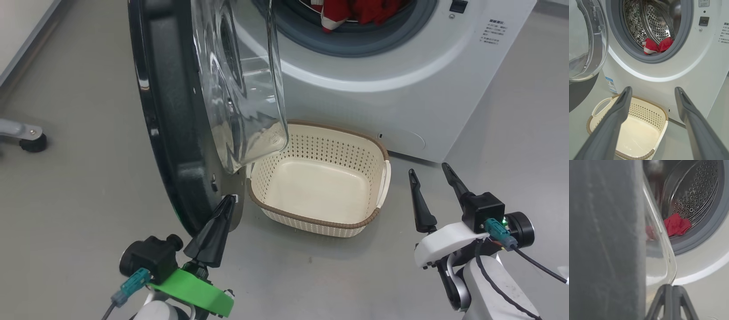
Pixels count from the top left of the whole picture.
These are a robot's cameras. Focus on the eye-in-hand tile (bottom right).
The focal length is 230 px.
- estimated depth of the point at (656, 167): 28.5 inches.
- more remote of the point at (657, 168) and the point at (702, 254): The point at (657, 168).
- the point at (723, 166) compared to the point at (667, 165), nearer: The point at (723, 166).
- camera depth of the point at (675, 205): 30.1 inches.
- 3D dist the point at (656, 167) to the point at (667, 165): 1.4 inches.
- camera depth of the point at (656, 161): 28.2 inches.
